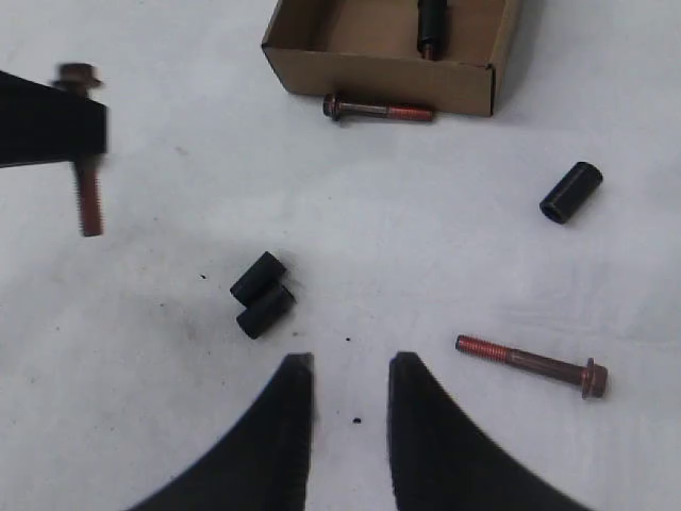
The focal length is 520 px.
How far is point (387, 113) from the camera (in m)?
0.34
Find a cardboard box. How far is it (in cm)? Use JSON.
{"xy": [332, 36], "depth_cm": 37.0}
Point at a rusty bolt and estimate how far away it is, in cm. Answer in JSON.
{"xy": [77, 80], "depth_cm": 21.2}
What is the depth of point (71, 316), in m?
0.35
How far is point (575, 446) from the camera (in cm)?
25.3
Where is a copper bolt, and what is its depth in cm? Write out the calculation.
Location: (336, 106)
Edges: (322, 107), (430, 108)
Apparent size = √((430 - 322)² + (108 - 107)²) = 108 px
Physical size ≈ 7.0 cm
Distance from the camera = focal length × physical size / apparent size = 520 × 7.0 / 108 = 33.7 cm
